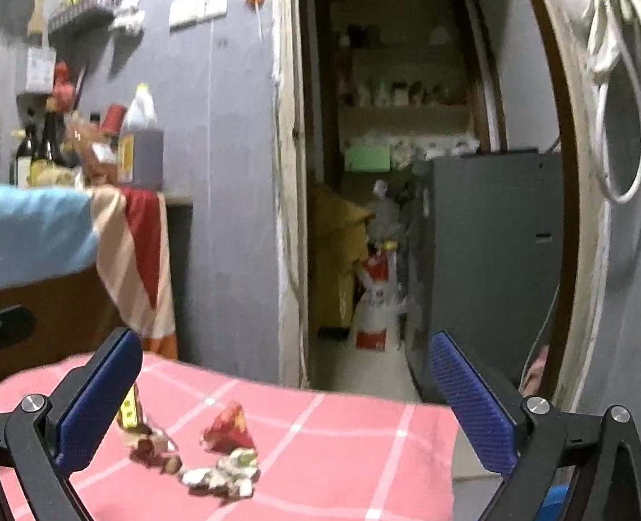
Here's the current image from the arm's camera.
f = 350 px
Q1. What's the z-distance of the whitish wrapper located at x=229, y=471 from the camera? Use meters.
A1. Approximately 0.229 m

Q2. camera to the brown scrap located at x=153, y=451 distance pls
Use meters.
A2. Approximately 0.241 m

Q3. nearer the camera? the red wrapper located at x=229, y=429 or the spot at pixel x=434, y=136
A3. The red wrapper located at x=229, y=429

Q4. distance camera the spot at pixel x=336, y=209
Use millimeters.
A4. Approximately 1655 mm

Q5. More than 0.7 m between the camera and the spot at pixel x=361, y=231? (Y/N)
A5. Y

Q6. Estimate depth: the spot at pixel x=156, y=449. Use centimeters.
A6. Approximately 24.4 cm

